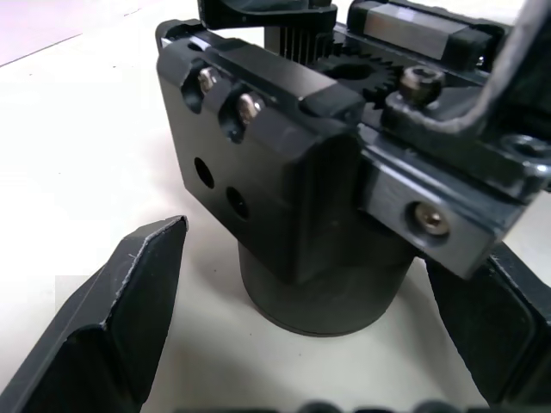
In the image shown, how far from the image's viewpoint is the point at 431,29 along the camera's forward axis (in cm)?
6.4

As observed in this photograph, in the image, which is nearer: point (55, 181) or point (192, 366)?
point (192, 366)

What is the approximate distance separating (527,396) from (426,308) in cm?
3.6

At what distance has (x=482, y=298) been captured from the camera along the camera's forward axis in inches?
2.73

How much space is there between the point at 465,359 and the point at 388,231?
3.9 cm

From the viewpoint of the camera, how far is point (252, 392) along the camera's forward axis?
7.9cm

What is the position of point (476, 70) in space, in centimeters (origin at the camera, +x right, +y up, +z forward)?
(3.9, 2.6, 6.4)

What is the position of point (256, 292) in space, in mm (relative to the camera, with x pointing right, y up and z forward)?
(-5, -24, 90)

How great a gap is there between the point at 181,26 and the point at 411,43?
0.05m

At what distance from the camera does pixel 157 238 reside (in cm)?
7.5

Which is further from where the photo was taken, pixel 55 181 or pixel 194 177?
pixel 55 181

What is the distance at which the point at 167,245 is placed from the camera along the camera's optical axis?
8.0 centimetres

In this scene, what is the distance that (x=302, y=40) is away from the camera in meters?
0.07

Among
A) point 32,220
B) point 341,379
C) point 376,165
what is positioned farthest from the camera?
point 32,220

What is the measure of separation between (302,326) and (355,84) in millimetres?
62

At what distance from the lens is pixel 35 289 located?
0.10m

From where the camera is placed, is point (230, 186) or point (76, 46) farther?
point (76, 46)

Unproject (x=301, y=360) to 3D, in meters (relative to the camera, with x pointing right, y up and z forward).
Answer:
(0.007, -0.039, 0.084)

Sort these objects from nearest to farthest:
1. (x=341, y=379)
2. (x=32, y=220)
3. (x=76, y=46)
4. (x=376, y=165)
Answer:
(x=376, y=165) < (x=341, y=379) < (x=32, y=220) < (x=76, y=46)

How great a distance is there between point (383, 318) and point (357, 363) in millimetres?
15

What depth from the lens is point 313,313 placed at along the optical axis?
0.273 feet

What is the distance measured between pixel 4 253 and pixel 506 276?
13.5 centimetres

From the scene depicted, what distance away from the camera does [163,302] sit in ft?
0.25
